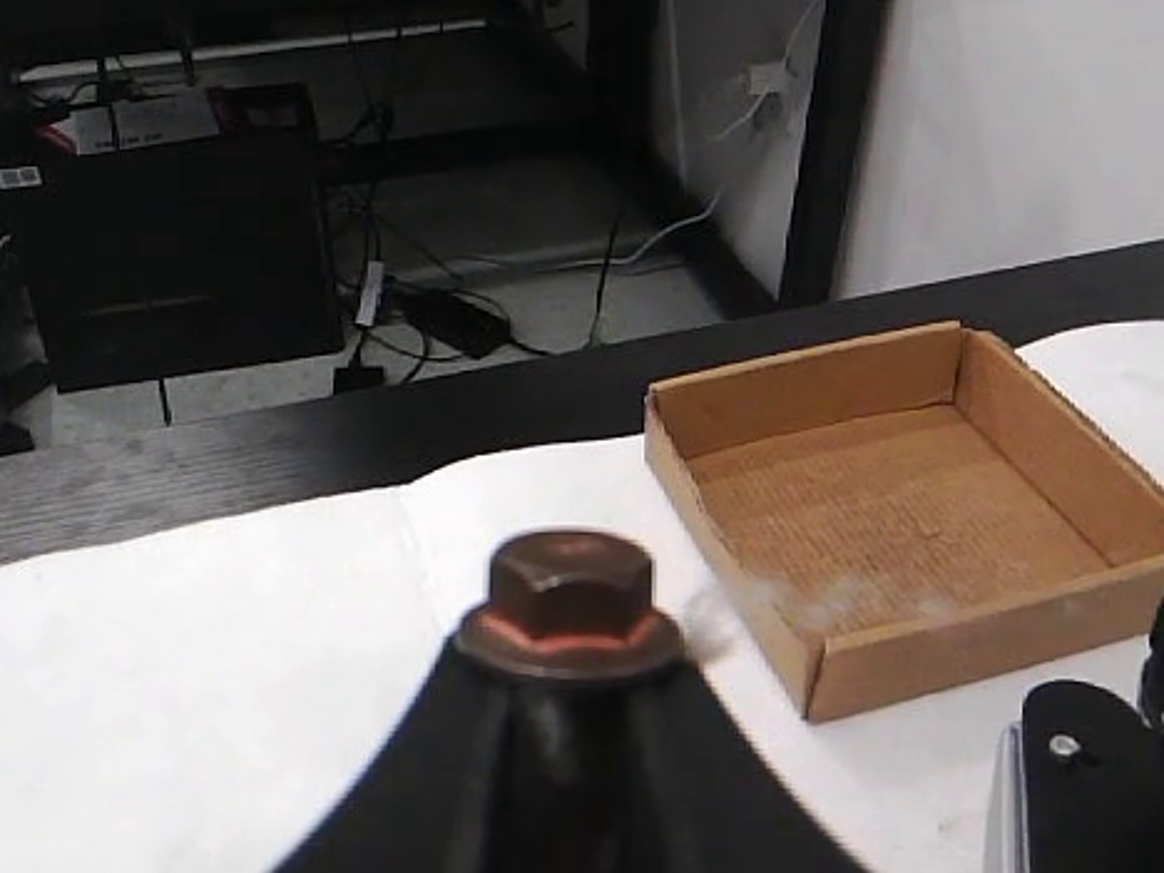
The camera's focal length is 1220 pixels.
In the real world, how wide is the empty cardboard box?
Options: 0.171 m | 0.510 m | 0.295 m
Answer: 0.171 m
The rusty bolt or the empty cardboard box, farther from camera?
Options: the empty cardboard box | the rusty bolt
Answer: the empty cardboard box
